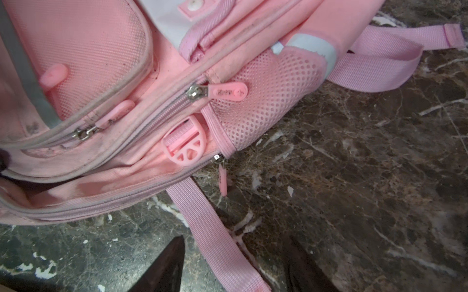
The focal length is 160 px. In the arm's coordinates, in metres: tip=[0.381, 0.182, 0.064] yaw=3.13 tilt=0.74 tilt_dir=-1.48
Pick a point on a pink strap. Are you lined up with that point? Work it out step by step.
Pink strap: at (239, 278)
Going straight down, the gripper lands at: (235, 230)
Offset right in the picture ≈ 0.002 m
Offset up in the picture ≈ -0.033 m
Picture right, in the arm's axes = (cos(yaw), sin(yaw)) = (cos(3.13), sin(3.13)) = (-1.000, 0.012)
Picture up, in the arm's axes = (-sin(yaw), cos(yaw)) = (-0.012, -1.000)
Move = offset right × picture right + offset up × picture up = 0.002 × (-1.000, 0.012) + (-0.033) × (-0.012, -1.000) = (-0.002, 0.033) m
New position = tip + move = (0.381, 0.182) + (-0.002, 0.033) = (0.379, 0.215) m
Length of the move = √((-0.002)² + 0.033²) = 0.033 m
Lined up (within 0.02 m)? 0.033 ≥ 0.02, so no
